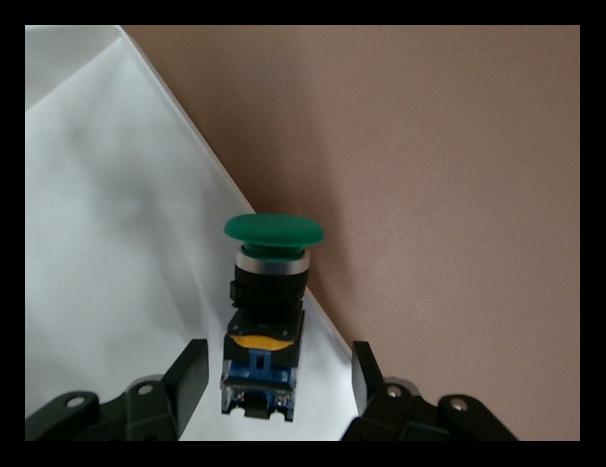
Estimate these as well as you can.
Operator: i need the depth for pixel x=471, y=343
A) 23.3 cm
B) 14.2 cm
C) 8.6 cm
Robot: A
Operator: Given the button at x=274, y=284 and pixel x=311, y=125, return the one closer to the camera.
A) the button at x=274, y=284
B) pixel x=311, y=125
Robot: A
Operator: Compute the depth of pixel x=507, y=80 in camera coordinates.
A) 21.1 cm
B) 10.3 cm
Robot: A
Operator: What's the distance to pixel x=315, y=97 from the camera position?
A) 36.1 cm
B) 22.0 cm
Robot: B
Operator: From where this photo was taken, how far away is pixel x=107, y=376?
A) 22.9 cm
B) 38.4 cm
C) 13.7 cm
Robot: A
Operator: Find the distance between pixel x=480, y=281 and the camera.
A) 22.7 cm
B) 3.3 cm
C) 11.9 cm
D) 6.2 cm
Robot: A
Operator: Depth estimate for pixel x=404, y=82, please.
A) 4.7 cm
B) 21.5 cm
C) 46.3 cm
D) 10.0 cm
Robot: B
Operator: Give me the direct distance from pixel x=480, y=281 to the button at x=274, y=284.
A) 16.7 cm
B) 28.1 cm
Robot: A
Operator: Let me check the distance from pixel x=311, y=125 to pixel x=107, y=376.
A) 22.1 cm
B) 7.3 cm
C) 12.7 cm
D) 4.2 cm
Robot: A
